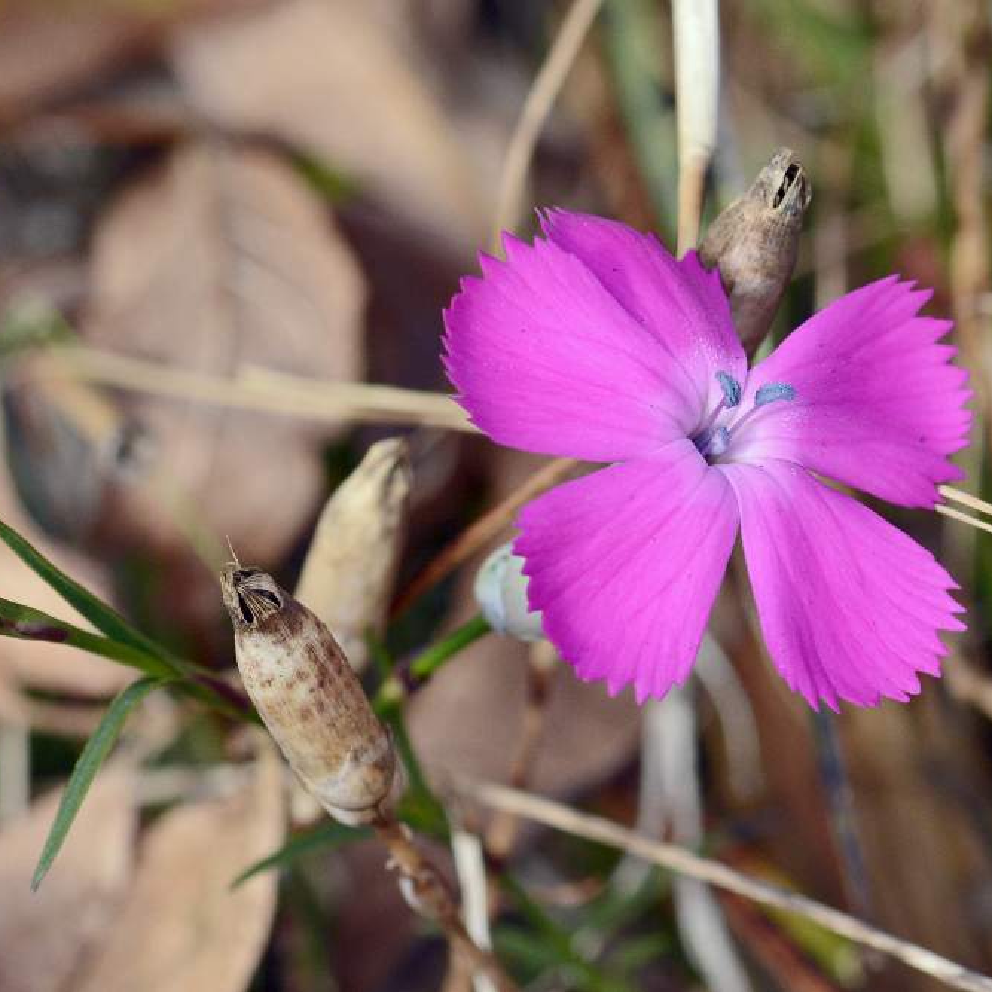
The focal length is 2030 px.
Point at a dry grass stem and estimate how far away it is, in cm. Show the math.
Location: (271, 393)
Endpoints: (60, 363), (467, 420)
Size in pixels = √((467 - 60)² + (420 - 363)²) = 411 px
Real size ≈ 2.7 cm
Depth = focal length · real size / size in pixels = 2030 · 2.7 / 411 = 13.3 cm
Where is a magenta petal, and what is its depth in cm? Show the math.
Location: (629, 565)
Endpoints: (591, 678), (671, 443)
Size in pixels = √((671 - 591)² + (678 - 443)²) = 248 px
Real size ≈ 1.1 cm
Depth = focal length · real size / size in pixels = 2030 · 1.1 / 248 = 9.0 cm
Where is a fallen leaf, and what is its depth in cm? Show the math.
Location: (223, 314)
Endpoints: (214, 149), (214, 604)
Size in pixels = 604 - 149 = 455 px
Real size ≈ 3.2 cm
Depth = focal length · real size / size in pixels = 2030 · 3.2 / 455 = 14.3 cm
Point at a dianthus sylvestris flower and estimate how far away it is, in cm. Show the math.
Location: (713, 461)
Endpoints: (463, 287), (962, 626)
Size in pixels = √((962 - 463)² + (626 - 287)²) = 603 px
Real size ≈ 2.9 cm
Depth = focal length · real size / size in pixels = 2030 · 2.9 / 603 = 9.8 cm
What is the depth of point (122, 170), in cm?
15.9
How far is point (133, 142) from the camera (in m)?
0.16
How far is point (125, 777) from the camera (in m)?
0.13
